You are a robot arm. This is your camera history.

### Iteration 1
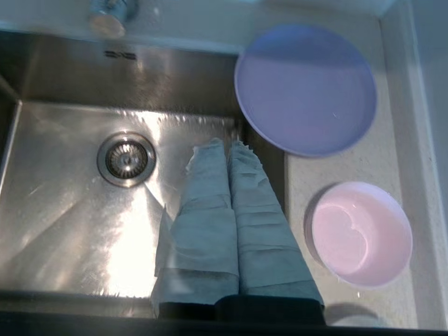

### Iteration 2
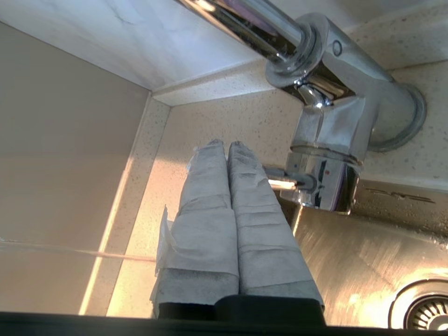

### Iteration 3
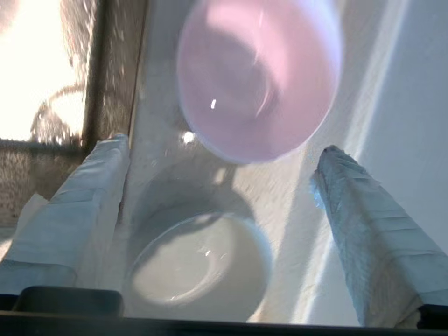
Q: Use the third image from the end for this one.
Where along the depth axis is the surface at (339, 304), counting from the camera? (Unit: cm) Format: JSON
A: {"result_cm": 37.9}

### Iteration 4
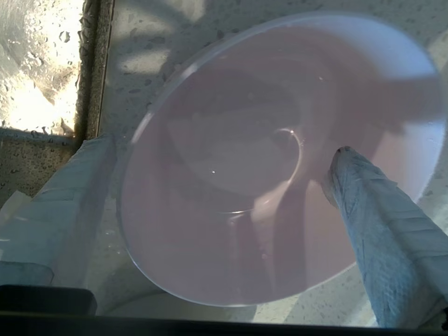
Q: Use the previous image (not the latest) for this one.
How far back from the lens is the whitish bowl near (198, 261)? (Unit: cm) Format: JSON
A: {"result_cm": 26.7}
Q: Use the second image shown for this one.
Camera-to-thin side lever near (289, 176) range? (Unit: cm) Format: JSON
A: {"result_cm": 19.5}
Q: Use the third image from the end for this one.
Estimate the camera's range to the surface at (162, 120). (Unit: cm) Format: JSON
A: {"result_cm": 53.0}
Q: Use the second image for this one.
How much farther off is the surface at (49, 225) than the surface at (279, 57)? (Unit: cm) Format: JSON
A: {"result_cm": 30.5}
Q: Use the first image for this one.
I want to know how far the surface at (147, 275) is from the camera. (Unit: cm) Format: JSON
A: {"result_cm": 54.0}
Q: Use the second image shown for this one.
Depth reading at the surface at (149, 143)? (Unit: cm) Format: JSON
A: {"result_cm": 53.3}
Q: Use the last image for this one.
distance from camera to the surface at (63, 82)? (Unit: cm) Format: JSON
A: {"result_cm": 28.5}
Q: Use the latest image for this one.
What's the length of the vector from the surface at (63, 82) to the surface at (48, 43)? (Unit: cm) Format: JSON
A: {"result_cm": 3.8}
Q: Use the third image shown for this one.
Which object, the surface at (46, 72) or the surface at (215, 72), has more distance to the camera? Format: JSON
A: {"result": "surface at (46, 72)"}
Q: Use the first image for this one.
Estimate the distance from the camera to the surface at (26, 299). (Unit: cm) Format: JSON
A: {"result_cm": 48.8}
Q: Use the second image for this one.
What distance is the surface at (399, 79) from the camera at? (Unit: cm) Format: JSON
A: {"result_cm": 23.6}
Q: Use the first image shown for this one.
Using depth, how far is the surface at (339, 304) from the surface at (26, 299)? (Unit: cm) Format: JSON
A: {"result_cm": 50.4}
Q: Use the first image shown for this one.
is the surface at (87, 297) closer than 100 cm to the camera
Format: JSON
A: {"result": true}
